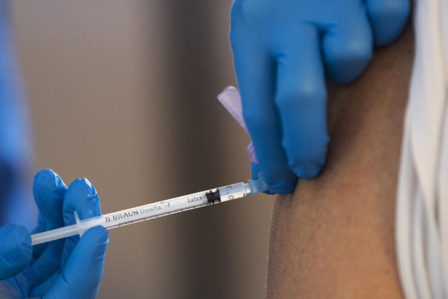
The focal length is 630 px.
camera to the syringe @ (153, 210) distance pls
Roughly 10.8 in.
